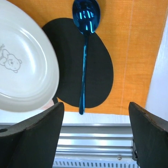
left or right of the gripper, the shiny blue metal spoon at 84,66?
left
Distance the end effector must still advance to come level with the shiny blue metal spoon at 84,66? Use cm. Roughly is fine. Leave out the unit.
9
